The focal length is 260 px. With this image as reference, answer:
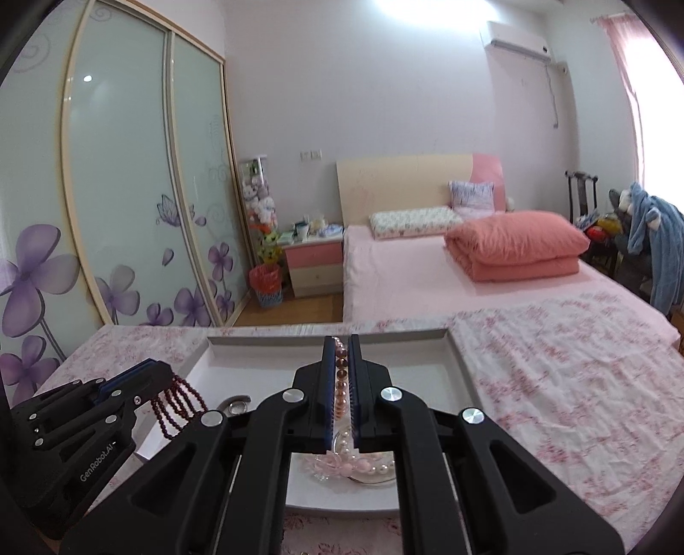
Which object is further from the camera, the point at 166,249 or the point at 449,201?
the point at 449,201

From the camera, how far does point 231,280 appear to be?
189.9cm

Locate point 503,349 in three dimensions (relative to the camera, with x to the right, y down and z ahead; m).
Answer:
(0.204, 0.091, 0.279)

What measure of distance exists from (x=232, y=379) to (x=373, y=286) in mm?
926

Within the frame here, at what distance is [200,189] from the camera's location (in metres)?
1.521

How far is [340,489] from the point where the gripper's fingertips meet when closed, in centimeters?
13.6

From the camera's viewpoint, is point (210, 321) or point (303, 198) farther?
point (303, 198)

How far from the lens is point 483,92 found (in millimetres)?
1697

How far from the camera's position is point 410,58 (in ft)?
5.343

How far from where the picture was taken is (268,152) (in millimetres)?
1999

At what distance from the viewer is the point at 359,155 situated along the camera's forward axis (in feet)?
6.571

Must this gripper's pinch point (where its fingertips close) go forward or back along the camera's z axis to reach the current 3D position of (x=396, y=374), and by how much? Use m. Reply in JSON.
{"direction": "forward", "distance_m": 0.148}

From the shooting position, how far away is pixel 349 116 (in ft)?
6.156

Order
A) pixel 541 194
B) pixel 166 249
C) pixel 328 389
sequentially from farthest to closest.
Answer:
1. pixel 541 194
2. pixel 166 249
3. pixel 328 389

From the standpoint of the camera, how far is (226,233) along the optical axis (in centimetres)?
187.0

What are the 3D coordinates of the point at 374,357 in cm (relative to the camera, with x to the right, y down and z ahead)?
(3.9, 9.5, 30.4)

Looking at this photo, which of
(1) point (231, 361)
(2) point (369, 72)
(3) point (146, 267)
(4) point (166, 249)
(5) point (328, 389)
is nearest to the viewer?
(5) point (328, 389)

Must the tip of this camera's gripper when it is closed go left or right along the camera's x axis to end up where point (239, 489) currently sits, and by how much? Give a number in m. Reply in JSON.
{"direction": "left", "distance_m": 0.023}

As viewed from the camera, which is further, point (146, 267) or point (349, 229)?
point (349, 229)

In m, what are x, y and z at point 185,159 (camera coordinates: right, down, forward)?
(-0.980, -0.738, 1.322)

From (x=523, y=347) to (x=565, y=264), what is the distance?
1087mm

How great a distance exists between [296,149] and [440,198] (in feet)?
4.144

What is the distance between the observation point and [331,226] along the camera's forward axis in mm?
2139

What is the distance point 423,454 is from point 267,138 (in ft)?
7.701

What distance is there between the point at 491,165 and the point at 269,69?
212.2 cm

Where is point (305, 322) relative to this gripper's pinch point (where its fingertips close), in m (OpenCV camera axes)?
(-0.245, 0.269, 1.620)

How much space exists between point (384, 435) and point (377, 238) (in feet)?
5.675
